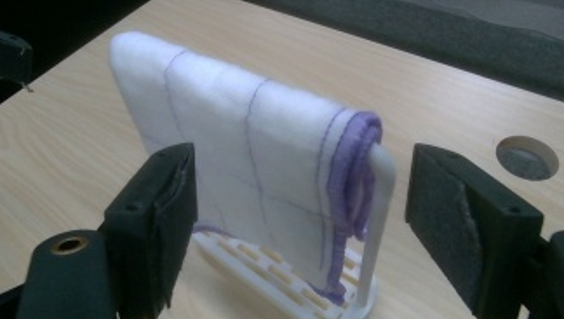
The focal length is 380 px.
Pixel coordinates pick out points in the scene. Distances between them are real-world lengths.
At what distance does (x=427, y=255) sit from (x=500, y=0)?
1.542m

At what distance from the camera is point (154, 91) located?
171 mm

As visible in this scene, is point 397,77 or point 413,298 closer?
point 413,298

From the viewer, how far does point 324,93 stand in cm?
41.7

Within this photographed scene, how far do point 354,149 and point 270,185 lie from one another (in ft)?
0.167

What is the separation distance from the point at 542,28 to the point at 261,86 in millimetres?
1589

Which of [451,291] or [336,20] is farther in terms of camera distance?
[336,20]

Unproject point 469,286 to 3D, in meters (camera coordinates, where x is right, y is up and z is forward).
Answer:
(0.037, -0.025, 0.078)

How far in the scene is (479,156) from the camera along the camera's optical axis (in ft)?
1.148

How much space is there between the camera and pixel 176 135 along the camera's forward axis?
0.186 metres

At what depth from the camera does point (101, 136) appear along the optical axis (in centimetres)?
41.5

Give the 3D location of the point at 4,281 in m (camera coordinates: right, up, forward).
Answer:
(-0.245, -0.108, 0.327)

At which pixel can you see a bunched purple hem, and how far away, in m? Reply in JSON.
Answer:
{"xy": [352, 169], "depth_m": 0.137}

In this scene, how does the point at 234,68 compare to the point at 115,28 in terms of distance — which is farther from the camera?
the point at 115,28

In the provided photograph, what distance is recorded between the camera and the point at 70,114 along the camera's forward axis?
17.41 inches

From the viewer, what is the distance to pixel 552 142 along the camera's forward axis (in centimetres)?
35.0

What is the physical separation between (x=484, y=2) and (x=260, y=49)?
54.17 inches

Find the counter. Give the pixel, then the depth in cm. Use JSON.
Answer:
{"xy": [526, 159], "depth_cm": 34.8}

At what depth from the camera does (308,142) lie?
0.447ft
